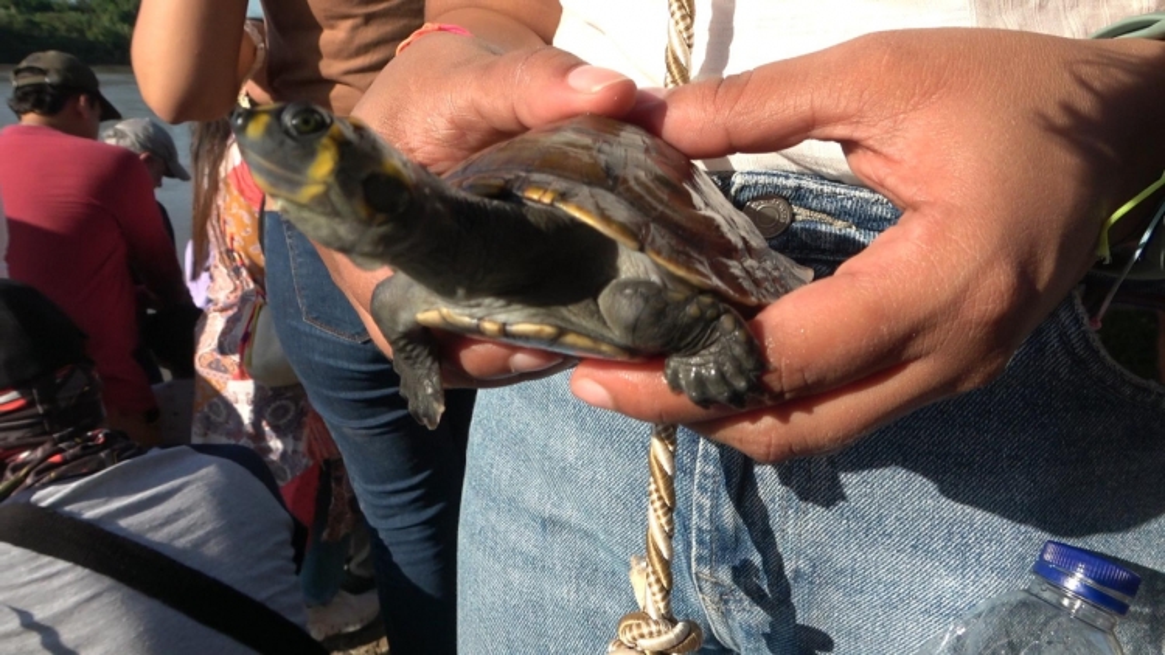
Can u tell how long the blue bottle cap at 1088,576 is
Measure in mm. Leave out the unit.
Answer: 31
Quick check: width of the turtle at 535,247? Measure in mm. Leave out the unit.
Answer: 103
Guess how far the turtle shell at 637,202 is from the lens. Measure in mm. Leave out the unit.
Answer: 335
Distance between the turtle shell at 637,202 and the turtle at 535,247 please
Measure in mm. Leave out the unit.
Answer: 37
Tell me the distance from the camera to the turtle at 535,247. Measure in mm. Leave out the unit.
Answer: 327
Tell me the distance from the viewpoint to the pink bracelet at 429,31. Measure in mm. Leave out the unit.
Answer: 424
